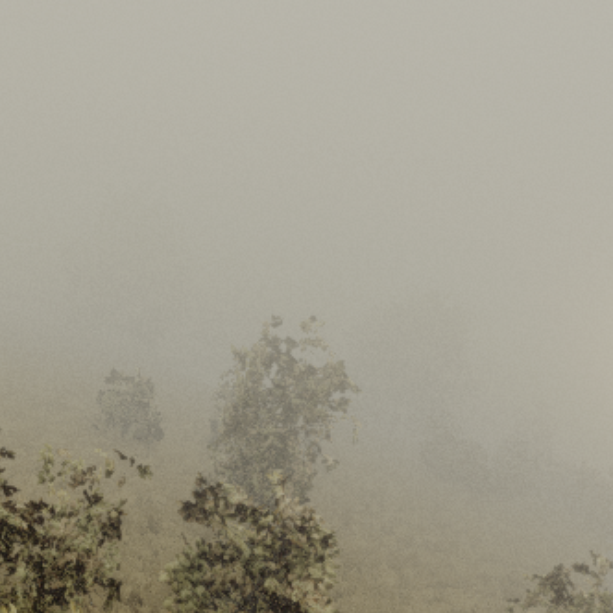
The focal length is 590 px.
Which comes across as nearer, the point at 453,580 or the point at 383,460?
the point at 453,580

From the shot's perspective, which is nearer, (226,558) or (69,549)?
(69,549)

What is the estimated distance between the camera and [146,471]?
8950 mm

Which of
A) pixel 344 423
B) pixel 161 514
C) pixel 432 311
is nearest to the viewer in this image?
pixel 161 514

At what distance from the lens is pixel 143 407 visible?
24796 millimetres

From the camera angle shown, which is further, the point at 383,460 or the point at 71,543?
the point at 383,460

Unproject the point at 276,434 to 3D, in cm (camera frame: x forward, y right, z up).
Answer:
(1815, -107, -377)

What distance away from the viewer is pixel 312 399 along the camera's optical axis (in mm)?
17238

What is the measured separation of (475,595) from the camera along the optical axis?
68.3 ft

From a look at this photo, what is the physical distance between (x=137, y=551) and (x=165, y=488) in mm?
5885

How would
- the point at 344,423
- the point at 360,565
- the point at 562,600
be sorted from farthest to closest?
the point at 344,423 > the point at 360,565 > the point at 562,600

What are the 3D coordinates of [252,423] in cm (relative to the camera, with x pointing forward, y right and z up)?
(1834, -180, -352)

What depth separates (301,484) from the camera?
60.6 feet

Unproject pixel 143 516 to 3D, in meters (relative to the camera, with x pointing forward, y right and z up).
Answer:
(16.82, -4.73, -5.89)

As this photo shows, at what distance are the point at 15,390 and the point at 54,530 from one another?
73.9 ft

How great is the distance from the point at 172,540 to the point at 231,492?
577 centimetres
